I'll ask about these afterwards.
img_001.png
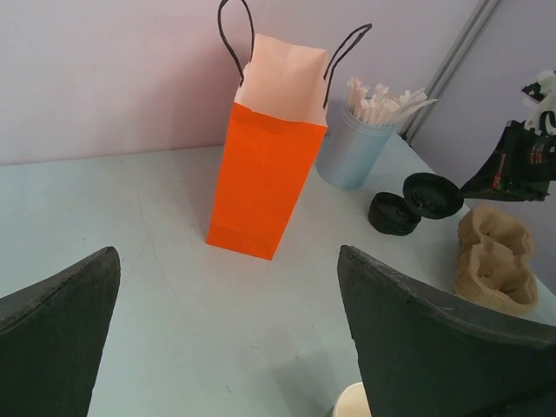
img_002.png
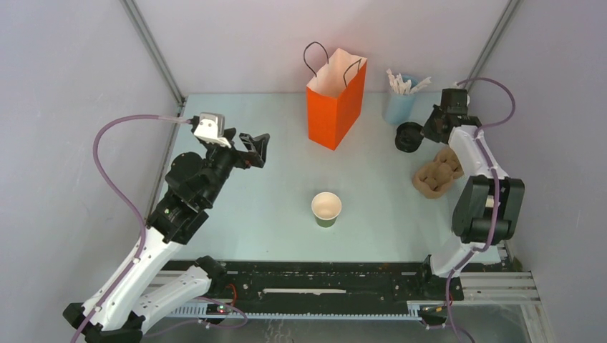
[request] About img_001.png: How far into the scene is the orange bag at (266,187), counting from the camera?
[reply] 49.4cm
